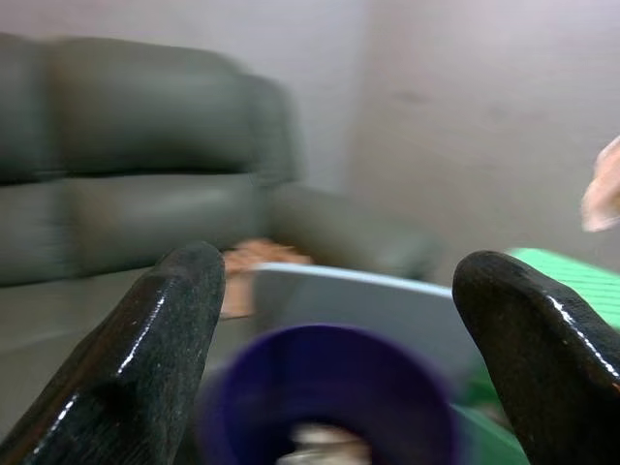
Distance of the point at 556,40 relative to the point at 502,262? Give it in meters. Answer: ~1.126 meters
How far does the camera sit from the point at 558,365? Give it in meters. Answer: ~0.064 meters
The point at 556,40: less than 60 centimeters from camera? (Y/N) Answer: N
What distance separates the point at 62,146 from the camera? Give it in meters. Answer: ~0.928 meters
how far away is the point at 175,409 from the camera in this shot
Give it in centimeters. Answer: ~7.1 centimeters
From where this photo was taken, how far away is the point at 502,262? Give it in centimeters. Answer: ~8.8 centimeters
